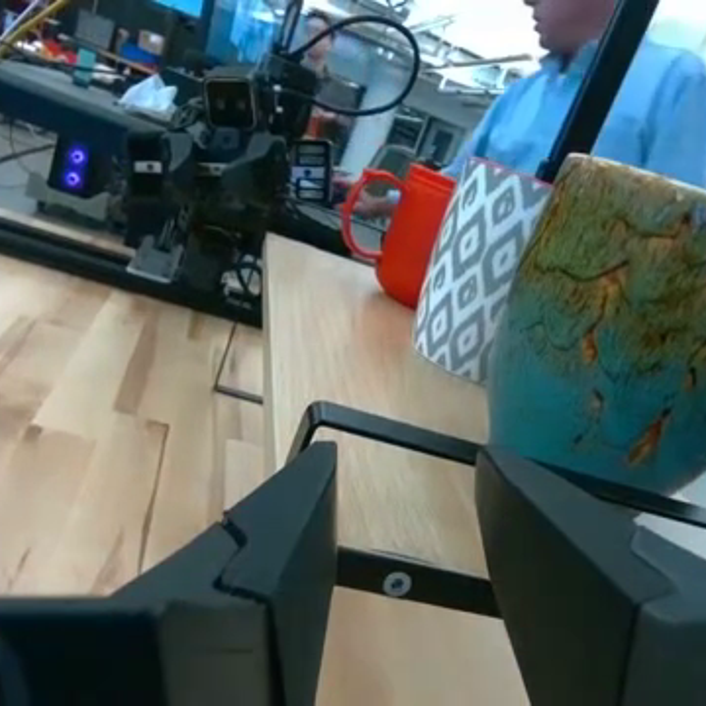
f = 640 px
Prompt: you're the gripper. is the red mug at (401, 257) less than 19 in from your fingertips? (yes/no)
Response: Yes

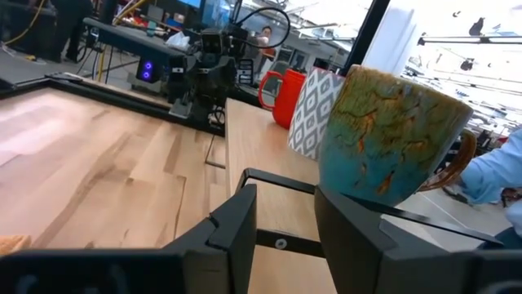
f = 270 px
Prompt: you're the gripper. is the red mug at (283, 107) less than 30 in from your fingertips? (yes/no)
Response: Yes

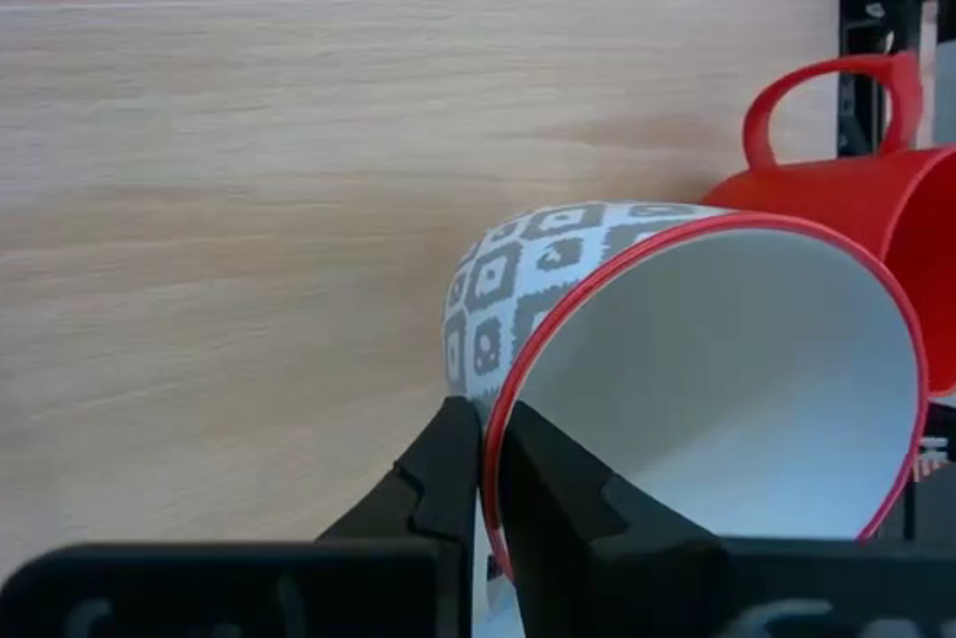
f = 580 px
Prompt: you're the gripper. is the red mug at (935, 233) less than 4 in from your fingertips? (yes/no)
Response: No

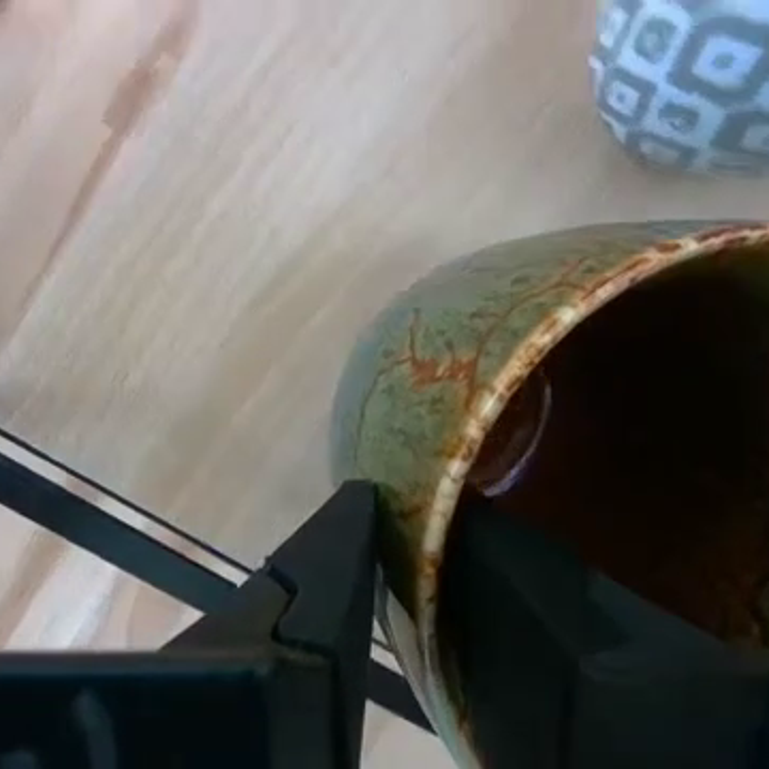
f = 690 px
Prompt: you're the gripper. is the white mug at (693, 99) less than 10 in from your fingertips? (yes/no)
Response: Yes

